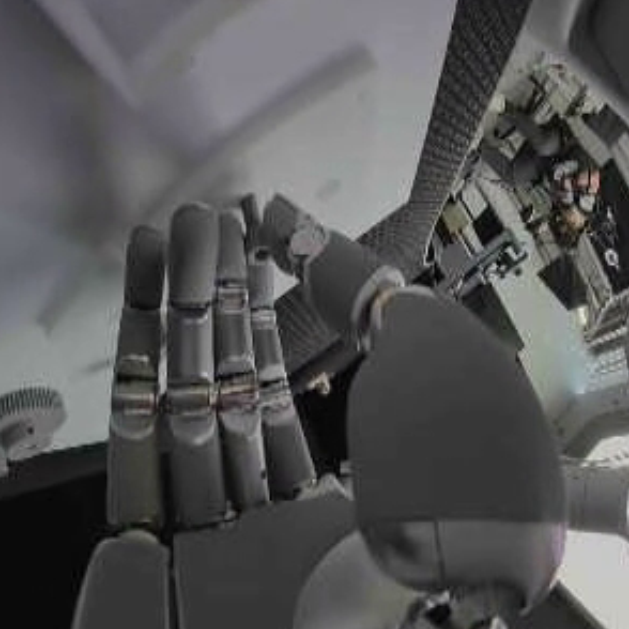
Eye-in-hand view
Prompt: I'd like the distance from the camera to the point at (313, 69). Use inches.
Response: I'd say 3.7 in.

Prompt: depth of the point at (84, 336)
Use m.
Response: Close to 0.126 m.

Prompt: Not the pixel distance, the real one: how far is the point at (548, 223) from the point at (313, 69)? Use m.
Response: That's roughly 3.043 m.

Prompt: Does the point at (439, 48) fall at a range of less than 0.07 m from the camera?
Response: no

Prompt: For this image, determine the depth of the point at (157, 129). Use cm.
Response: Depth: 7.9 cm.

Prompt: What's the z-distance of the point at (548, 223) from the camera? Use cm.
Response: Depth: 210.9 cm.

